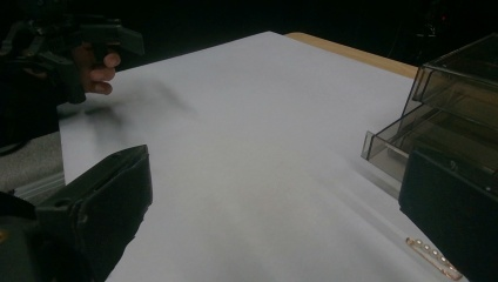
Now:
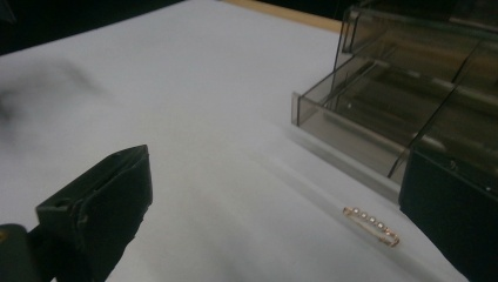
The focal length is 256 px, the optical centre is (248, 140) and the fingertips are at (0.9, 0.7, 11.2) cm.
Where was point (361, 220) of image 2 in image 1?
[423, 251]
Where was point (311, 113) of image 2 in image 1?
[381, 149]
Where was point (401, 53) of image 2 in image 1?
[466, 103]
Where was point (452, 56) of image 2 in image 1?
out of view
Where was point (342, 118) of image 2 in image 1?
[406, 154]
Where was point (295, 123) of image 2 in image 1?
[364, 157]
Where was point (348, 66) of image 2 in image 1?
[416, 112]
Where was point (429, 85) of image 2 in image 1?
[489, 132]
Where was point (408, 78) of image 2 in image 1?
[470, 124]
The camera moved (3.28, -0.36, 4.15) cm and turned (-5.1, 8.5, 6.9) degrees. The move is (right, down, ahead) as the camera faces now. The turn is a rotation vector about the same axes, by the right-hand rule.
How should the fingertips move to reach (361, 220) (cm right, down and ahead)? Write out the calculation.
Same point in image 1: (423, 251)
Lens distortion: small
Corrected for the turn = (423, 251) rotated by (5.1, -8.5, -6.9) degrees = (377, 200)
Disparity in y = 200 − 220 = -20 px
Pixels from centre = 200 − 140 = 60 px
Depth = (focal length × move down − pixels from centre × move ahead) ÷ disparity = (256 × (-0.36) − 60 × 4.15) ÷ (-20) = (-92.16 − 249) ÷ (-20) = -341.16 ÷ (-20) = 17.1 cm
Right of the camera = (x − centre x) × depth ÷ focal length = (361 − 248) × 17.1 ÷ 256 = 7.5 cm
Down from the camera = (y − centre y) × depth ÷ focal length = (220 − 140) × 17.1 ÷ 256 = 5.3 cm
Offset = (right, down, depth) − fingertips = (7.5, 5.3, 17.1) − (0.9, 0.7, 11.2) = (6.6, 4.6, 5.9) cm
Between the fingers? no
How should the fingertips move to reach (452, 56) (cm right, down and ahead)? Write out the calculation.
Same point in image 1: out of view, so can't triangulate
Depth ≈ 15.5 cm
Right of the camera = (x − centre x) × depth ÷ focal length = (452 − 248) × 15.5 ÷ 256 = 12.4 cm
Down from the camera = (y − centre y) × depth ÷ focal length = (56 − 140) × 15.5 ÷ 256 = -5.1 cm
Offset = (right, down, depth) − fingertips = (12.4, -5.1, 15.5) − (0.9, 0.7, 11.2) = (11.5, -5.8, 4.3) cm
Between the fingers? no
